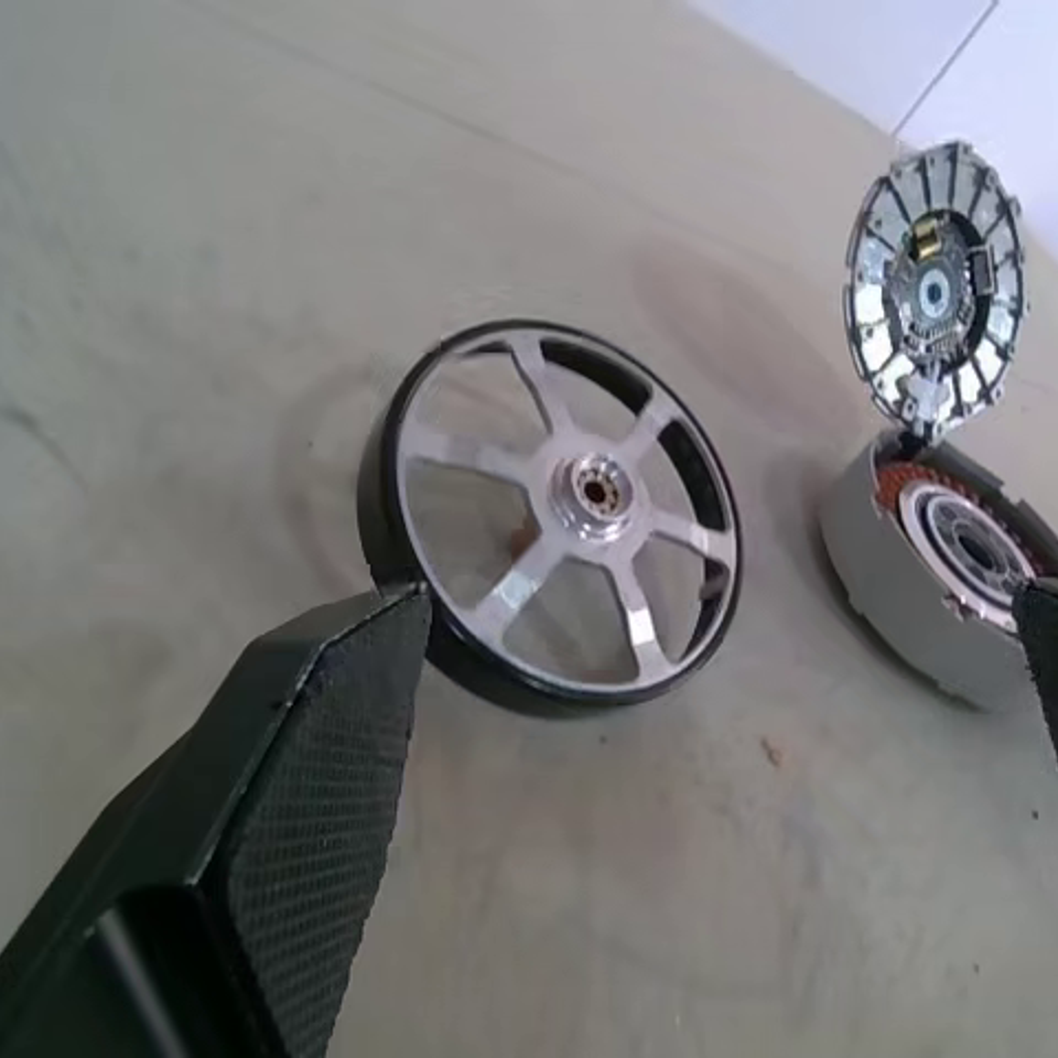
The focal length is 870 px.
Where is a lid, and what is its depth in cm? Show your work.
Position in the image: (933, 296)
Opposite edges: (935, 146), (935, 439)
Apparent span = 439 - 146 = 293 px
Real span: about 9.3 cm
Depth = focal length * real span / apparent span = 870 * 9.3 / 293 = 27.6 cm
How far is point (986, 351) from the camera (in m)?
0.303
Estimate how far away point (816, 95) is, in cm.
69.6
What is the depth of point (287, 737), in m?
0.066
